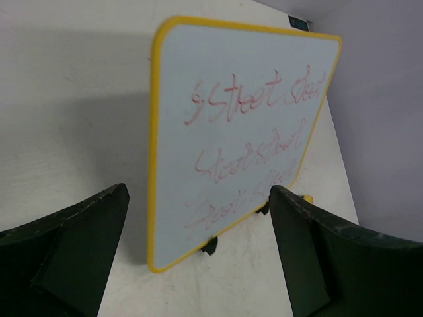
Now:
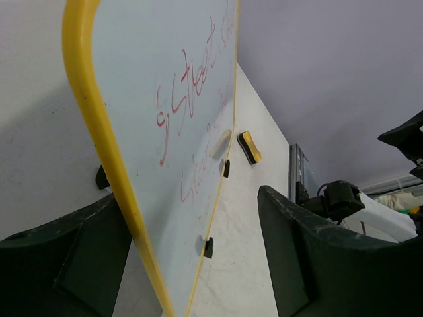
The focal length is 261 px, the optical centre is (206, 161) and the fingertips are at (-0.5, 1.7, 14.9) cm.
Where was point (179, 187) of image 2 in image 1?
[197, 156]
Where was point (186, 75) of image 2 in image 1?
[231, 91]
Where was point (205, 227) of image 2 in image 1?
[216, 225]
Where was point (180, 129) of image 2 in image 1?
[212, 119]
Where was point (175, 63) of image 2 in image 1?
[222, 76]
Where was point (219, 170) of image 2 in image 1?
[253, 197]
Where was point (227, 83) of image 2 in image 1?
[292, 134]
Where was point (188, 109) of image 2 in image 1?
[225, 112]
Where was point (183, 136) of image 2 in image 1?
[214, 125]
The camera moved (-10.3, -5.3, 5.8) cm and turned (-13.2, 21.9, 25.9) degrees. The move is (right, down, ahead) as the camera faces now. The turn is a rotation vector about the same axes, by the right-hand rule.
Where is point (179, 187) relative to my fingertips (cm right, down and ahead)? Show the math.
Same point in image 1: (197, 156)
Lens distortion: small
With the camera's turn undone = (197, 156) rotated by (13.2, -21.9, -25.9) degrees = (76, 122)
Parallax in x = 76 − 179 = -103 px
Pixels from centre = 76 − 206 = -130 px
Depth = (focal length × move right − pixels from centre × move ahead) ÷ parallax = (261 × (-10.3) − (-130) × 5.8) ÷ (-103) = (-2688.3 − (-754)) ÷ (-103) = -1934.3 ÷ (-103) = 18.8 cm
Right of the camera = (x − centre x) × depth ÷ focal length = (179 − 206) × 18.8 ÷ 261 = -1.9 cm
Down from the camera = (y − centre y) × depth ÷ focal length = (187 − 161) × 18.8 ÷ 261 = 1.9 cm
Offset = (right, down, depth) − fingertips = (-1.9, 1.9, 18.8) − (-0.5, 1.7, 14.9) = (-1.4, 0.2, 3.9) cm
Is that point where the fingertips would close? no
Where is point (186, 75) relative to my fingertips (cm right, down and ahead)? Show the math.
Same point in image 1: (231, 91)
Lens distortion: small
With the camera's turn undone = (231, 91) rotated by (13.2, -21.9, -25.9) degrees = (75, 35)
Parallax in x = 75 − 186 = -111 px
Pixels from centre = 75 − 206 = -131 px
Depth = (focal length × move right − pixels from centre × move ahead) ÷ parallax = (261 × (-10.3) − (-131) × 5.8) ÷ (-111) = (-2688.3 − (-759.8)) ÷ (-111) = -1928.5 ÷ (-111) = 17.4 cm
Right of the camera = (x − centre x) × depth ÷ focal length = (186 − 206) × 17.4 ÷ 261 = -1.3 cm
Down from the camera = (y − centre y) × depth ÷ focal length = (75 − 161) × 17.4 ÷ 261 = -5.7 cm
Offset = (right, down, depth) − fingertips = (-1.3, -5.7, 17.4) − (-0.5, 1.7, 14.9) = (-0.8, -7.4, 2.5) cm
Is that point where the fingertips would close? no
